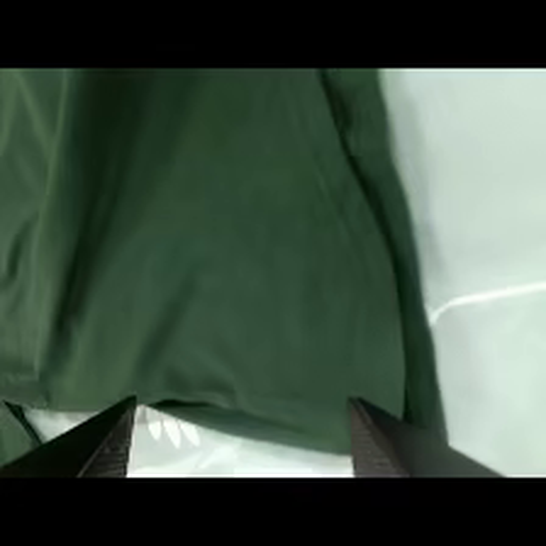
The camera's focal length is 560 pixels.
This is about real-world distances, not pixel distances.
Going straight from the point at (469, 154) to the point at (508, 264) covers 4 centimeters.
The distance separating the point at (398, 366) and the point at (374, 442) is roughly 7 centimeters.
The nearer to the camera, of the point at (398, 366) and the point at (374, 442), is the point at (374, 442).
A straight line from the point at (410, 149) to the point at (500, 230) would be 4 centimeters long.
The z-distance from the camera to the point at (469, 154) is 19 centimeters.
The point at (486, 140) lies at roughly 18 centimeters from the camera.
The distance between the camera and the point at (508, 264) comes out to 19 centimeters.
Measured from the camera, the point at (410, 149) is 20 centimeters away.
